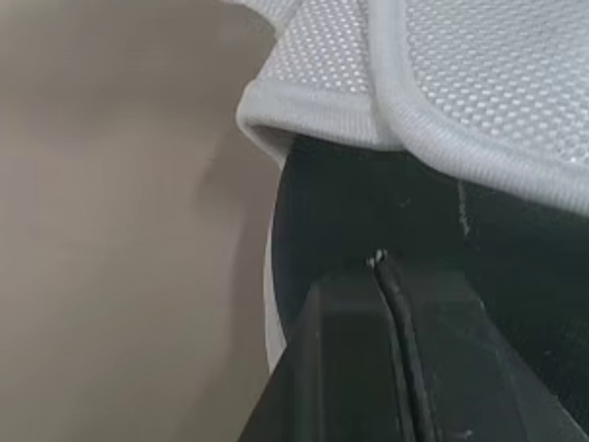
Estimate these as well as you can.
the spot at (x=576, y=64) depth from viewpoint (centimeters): 9.8
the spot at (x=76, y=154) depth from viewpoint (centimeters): 17.8
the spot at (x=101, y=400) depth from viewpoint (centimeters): 13.1
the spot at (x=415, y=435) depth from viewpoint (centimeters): 6.0
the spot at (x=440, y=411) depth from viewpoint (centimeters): 6.2
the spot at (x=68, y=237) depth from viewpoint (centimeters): 16.0
